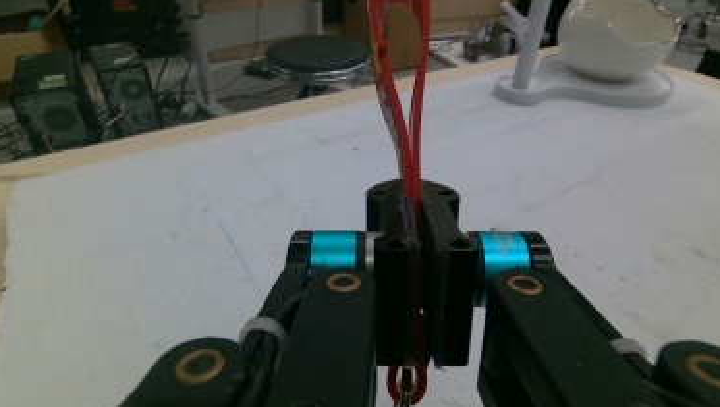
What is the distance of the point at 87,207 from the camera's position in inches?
12.63

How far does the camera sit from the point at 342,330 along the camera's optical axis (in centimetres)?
6.0

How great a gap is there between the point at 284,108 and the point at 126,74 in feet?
3.931

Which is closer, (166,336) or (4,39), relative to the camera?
(166,336)

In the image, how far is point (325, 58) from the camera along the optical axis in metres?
1.199

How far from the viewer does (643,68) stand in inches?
19.61

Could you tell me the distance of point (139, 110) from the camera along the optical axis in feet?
4.935

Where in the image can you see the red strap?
(404,164)

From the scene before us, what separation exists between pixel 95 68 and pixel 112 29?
1058mm

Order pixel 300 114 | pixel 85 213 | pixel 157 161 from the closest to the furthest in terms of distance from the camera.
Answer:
pixel 85 213
pixel 157 161
pixel 300 114

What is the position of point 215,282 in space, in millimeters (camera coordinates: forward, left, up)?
(264, 90, -49)

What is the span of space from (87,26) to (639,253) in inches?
106.38

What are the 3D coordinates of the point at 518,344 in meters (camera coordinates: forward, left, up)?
(0.062, -0.023, -0.021)

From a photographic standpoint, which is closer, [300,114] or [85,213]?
[85,213]

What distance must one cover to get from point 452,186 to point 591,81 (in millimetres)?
311

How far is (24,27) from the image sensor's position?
2034mm

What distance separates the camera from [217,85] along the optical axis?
2.038 m

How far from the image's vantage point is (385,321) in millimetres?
83
